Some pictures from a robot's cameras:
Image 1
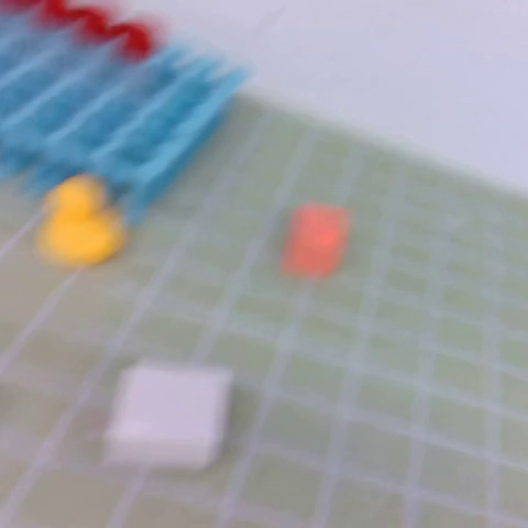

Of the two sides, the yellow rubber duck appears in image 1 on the left.
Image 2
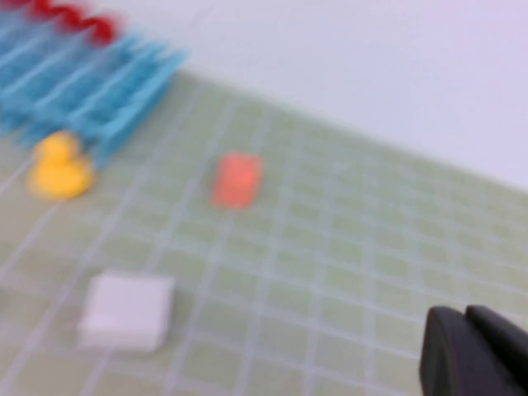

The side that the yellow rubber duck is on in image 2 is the left.
